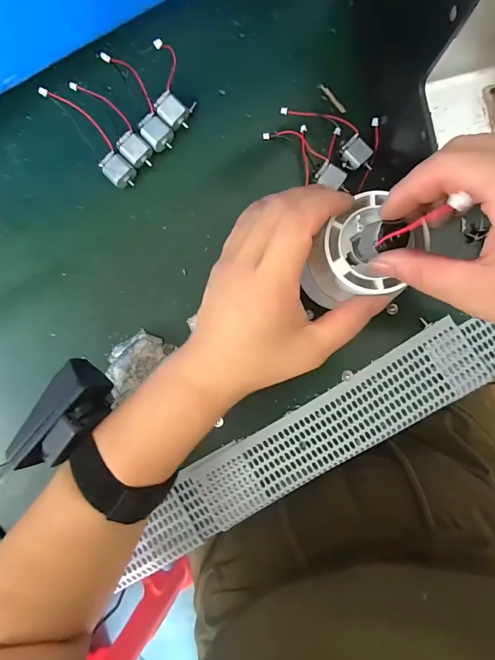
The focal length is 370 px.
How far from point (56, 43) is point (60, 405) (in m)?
0.254

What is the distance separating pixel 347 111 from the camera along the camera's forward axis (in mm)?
271

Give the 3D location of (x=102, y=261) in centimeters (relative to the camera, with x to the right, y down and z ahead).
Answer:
(-11.6, -5.5, 29.3)

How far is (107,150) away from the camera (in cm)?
26.8

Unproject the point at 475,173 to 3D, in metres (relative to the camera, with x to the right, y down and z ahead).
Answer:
(0.082, -0.057, 0.131)

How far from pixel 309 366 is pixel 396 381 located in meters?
0.104

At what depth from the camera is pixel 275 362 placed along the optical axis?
0.670ft

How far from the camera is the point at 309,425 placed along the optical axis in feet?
0.927

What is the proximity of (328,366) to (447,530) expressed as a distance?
0.516 ft

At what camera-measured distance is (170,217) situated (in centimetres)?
28.4

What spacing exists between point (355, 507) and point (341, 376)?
116 millimetres

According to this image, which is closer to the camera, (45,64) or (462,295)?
(462,295)

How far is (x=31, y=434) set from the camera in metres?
0.233

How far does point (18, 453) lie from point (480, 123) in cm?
32.6

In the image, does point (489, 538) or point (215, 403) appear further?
point (489, 538)

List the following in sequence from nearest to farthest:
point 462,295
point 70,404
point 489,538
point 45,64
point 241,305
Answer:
point 462,295, point 241,305, point 70,404, point 45,64, point 489,538

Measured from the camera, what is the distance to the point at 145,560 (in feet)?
0.936

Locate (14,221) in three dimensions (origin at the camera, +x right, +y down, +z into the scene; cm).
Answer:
(-18.8, -8.8, 29.3)

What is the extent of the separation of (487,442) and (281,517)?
233mm

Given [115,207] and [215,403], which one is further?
[115,207]

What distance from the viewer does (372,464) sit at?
338 mm

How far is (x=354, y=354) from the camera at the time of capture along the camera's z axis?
0.920 ft

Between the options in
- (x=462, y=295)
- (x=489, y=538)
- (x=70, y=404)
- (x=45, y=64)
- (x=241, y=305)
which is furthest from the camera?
(x=489, y=538)
